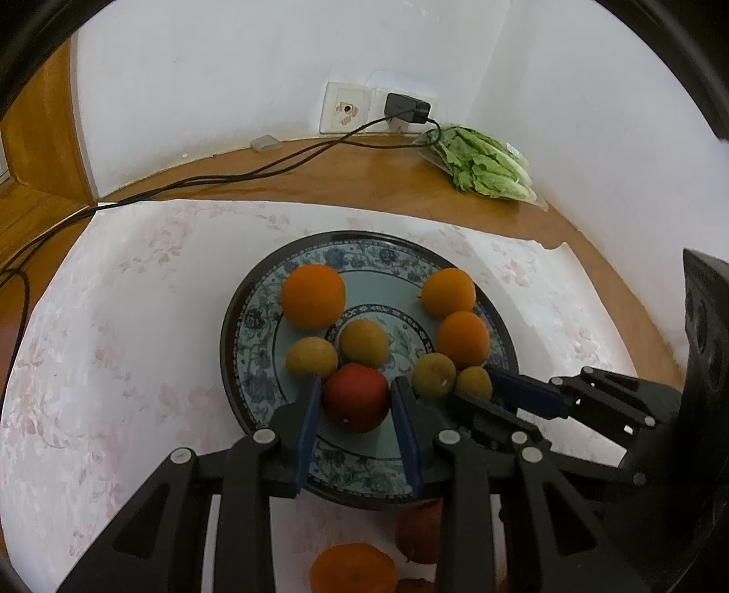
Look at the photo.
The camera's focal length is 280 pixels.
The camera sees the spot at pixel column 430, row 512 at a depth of 9 cm.
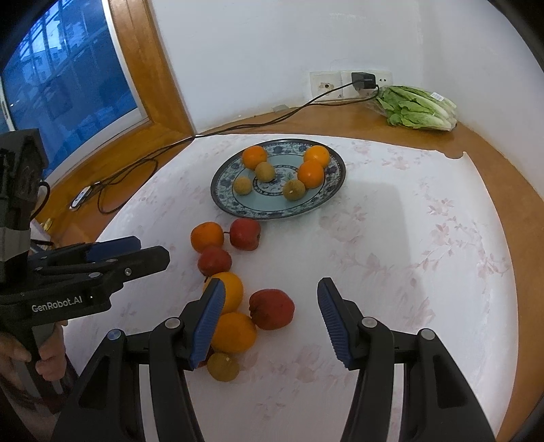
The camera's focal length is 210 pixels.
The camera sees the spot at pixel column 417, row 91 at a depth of 32 cm.
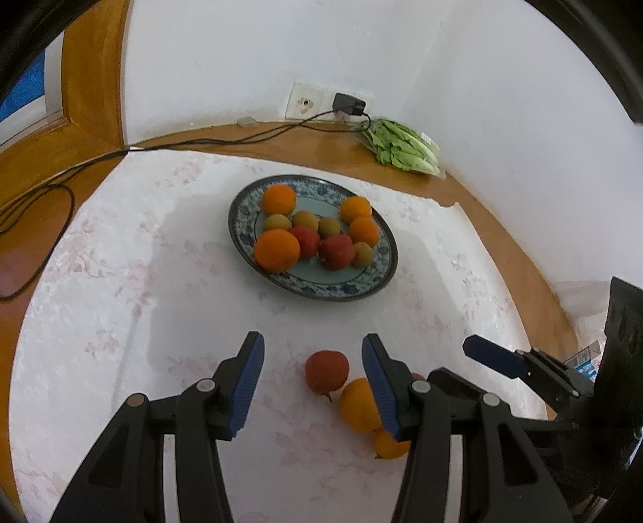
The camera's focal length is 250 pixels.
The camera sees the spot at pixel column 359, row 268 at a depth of 24 cm.
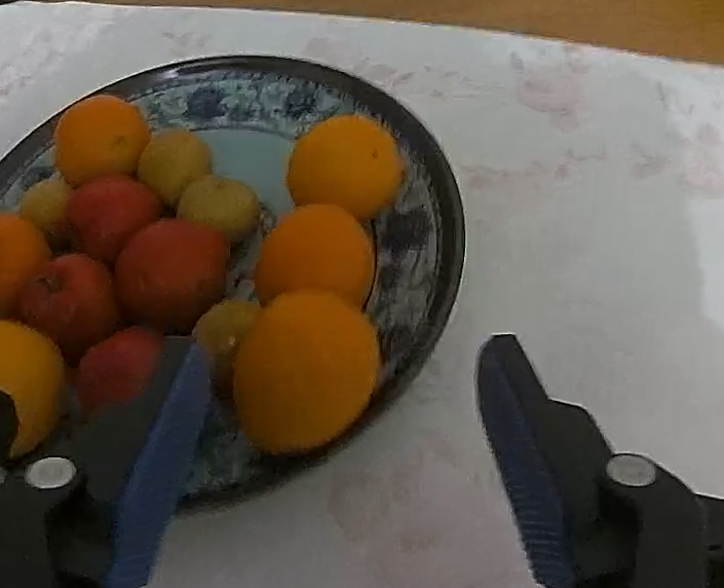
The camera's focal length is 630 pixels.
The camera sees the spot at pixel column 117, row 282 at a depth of 17 cm.
